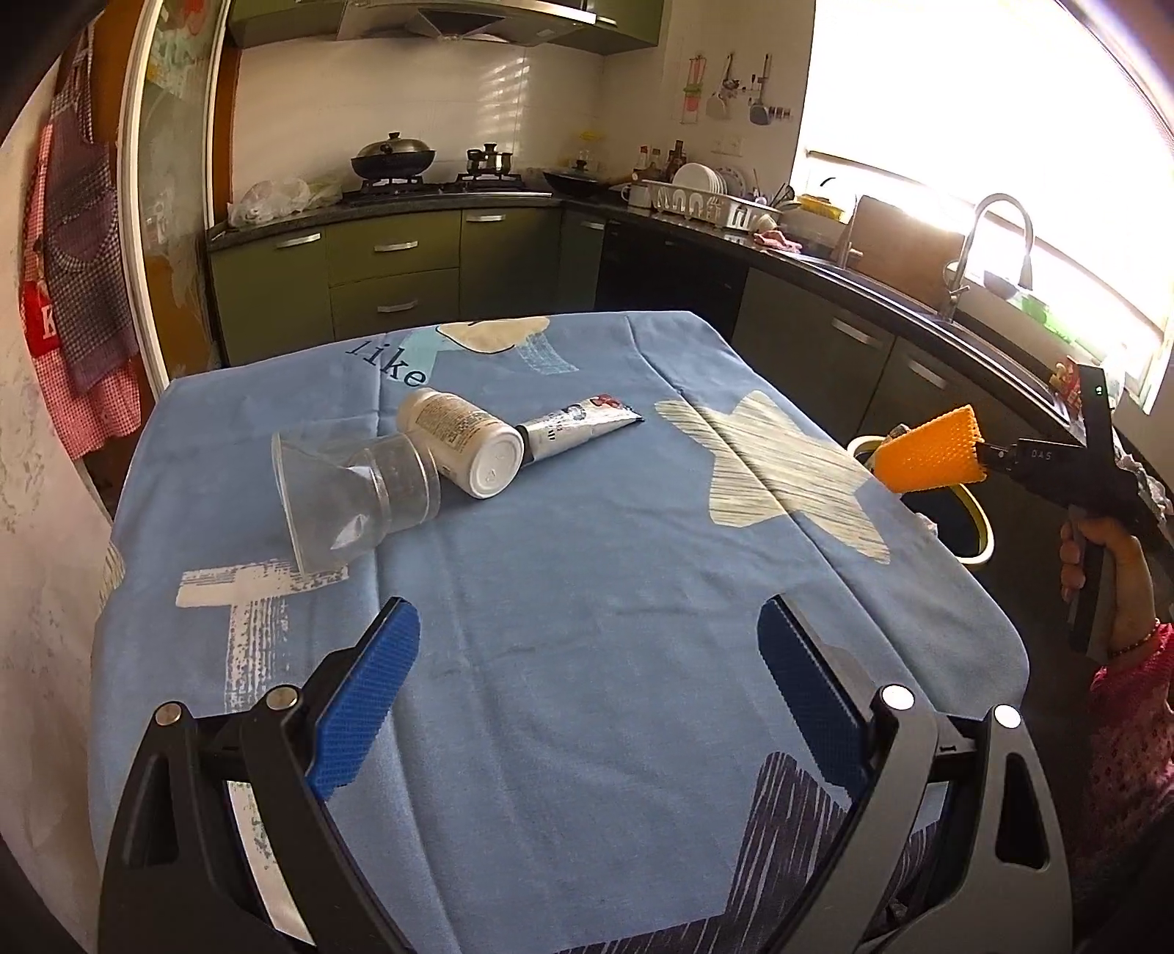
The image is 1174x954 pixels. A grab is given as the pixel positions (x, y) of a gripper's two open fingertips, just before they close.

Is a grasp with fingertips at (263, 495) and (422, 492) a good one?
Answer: No

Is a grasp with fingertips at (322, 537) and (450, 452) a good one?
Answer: No

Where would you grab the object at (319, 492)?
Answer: [[282, 520], [445, 471]]

